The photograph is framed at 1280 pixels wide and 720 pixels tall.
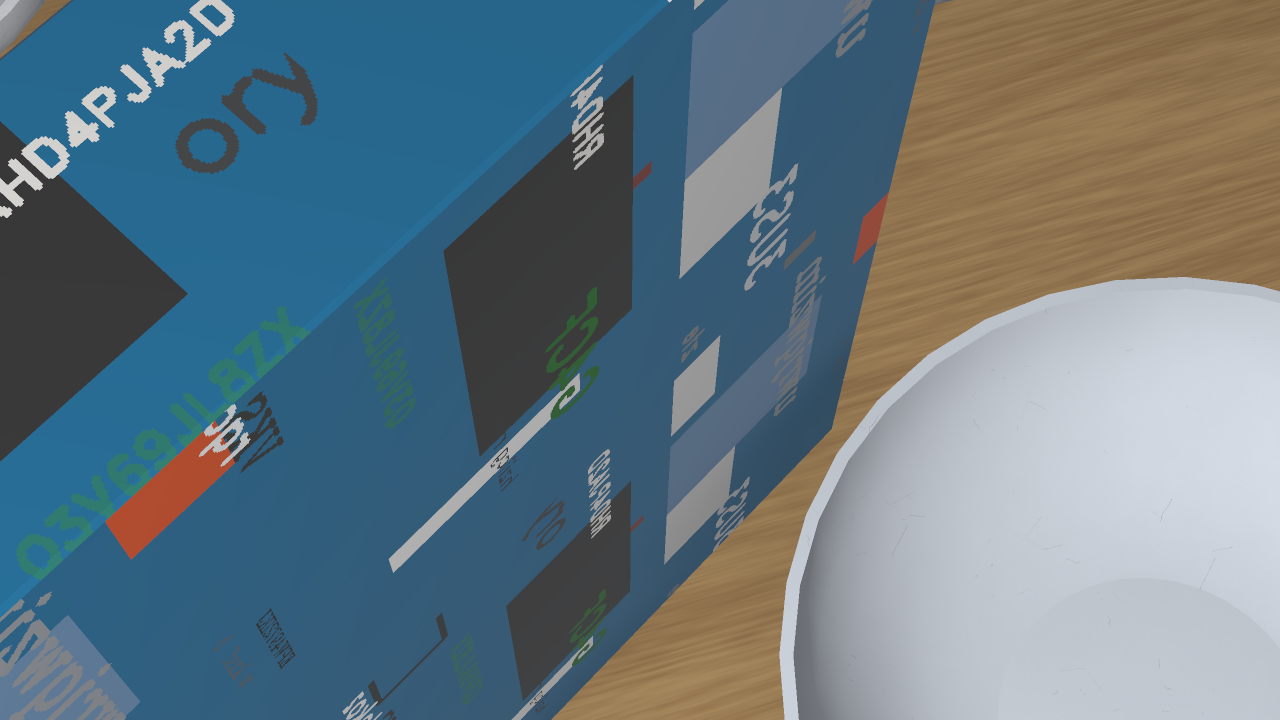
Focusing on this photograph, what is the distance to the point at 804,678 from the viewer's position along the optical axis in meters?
0.481

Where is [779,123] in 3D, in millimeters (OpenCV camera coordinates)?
(22, -37, 344)

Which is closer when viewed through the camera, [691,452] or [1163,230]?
[691,452]

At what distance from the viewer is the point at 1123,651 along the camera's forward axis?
0.524m

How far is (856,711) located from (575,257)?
21.9 cm

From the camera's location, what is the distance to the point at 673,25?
28.1 cm

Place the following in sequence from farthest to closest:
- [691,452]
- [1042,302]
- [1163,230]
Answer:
[1163,230]
[1042,302]
[691,452]

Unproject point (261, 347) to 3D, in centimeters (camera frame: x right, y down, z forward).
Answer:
(-4.4, -0.1, 25.5)

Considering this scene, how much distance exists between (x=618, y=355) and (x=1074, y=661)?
208 mm

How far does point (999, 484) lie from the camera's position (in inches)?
20.74

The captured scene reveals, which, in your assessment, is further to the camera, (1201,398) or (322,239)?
(1201,398)

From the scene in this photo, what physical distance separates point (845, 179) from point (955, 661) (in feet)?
0.545

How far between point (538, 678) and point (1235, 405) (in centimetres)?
18.3

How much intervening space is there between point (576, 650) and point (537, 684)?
1.3 centimetres

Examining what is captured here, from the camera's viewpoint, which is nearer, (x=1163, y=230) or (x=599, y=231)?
(x=599, y=231)

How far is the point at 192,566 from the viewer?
0.277 metres

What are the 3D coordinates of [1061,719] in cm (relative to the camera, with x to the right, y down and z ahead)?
(10.0, 8.6, 51.7)

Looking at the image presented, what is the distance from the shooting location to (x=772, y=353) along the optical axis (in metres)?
0.445

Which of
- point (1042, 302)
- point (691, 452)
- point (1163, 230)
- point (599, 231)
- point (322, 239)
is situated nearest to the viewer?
point (322, 239)

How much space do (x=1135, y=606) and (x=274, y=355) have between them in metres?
0.325

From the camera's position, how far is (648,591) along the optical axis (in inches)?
19.99

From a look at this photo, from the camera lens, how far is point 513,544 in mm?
388

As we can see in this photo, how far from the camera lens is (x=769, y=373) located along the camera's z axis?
455 mm
